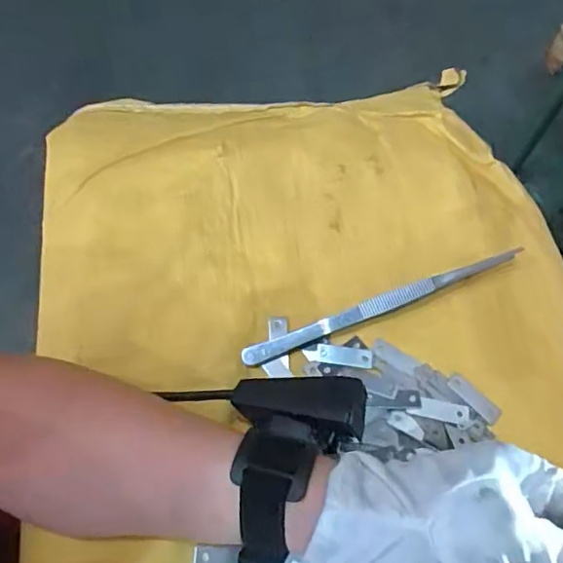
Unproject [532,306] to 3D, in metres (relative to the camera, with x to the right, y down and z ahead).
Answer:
(0.162, 0.016, 0.368)

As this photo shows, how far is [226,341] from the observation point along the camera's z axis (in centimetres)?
35.3

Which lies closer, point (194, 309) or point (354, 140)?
point (194, 309)

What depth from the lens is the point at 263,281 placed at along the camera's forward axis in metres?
0.372

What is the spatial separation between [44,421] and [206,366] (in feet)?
0.320

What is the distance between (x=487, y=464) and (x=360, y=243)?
177 mm

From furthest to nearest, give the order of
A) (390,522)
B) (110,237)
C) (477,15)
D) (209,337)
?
(477,15) → (110,237) → (209,337) → (390,522)

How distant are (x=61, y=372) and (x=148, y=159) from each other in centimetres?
17.6

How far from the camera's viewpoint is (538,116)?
107.3 cm

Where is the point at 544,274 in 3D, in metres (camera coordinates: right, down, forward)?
(0.171, -0.005, 0.372)

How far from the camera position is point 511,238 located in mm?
380

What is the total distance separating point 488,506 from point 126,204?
291 mm

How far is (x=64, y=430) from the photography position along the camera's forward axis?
27.7cm

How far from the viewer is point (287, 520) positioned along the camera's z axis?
25.7 centimetres

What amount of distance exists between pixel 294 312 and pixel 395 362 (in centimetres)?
7.2

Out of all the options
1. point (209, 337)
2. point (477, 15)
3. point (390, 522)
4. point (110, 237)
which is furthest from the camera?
point (477, 15)

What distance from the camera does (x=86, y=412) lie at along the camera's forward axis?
28.7 centimetres

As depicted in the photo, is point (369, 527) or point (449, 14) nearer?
point (369, 527)

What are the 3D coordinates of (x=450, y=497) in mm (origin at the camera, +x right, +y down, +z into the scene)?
(71, 91, 239)

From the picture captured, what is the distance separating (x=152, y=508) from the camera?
27.2 centimetres

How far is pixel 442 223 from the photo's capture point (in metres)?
0.388

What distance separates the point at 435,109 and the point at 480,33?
1.669 metres

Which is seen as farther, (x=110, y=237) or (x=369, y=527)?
(x=110, y=237)
